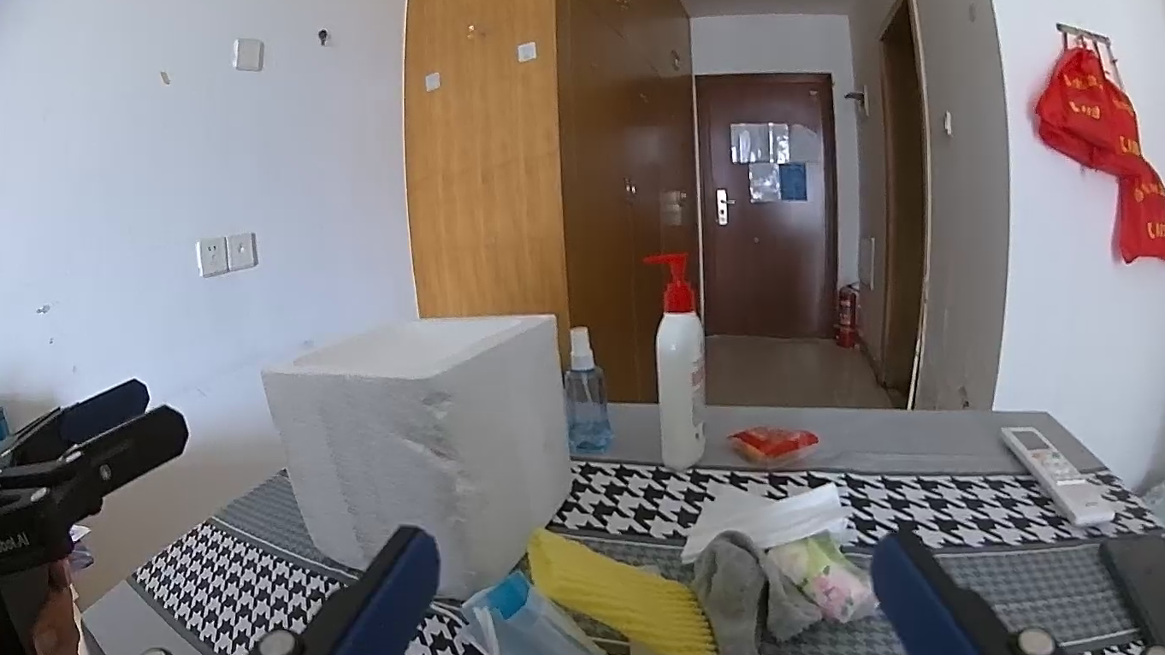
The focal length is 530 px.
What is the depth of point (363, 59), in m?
1.241
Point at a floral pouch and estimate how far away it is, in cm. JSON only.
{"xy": [825, 578], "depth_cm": 29.0}
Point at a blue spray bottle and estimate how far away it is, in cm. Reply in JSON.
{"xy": [588, 407], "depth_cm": 53.8}
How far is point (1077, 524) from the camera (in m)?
0.317
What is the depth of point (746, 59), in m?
3.333
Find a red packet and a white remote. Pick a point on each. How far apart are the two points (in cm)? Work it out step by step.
Red packet: at (774, 443), depth ≈ 49.1 cm
White remote: at (1056, 475), depth ≈ 37.5 cm
Difference across the image ≈ 25.9 cm
Depth difference = 49.1 − 37.5 = 11.6 cm
Straight-line distance = √(difference across the image² + depth difference²) = √(25.9² + 11.6²) = 28.4 cm
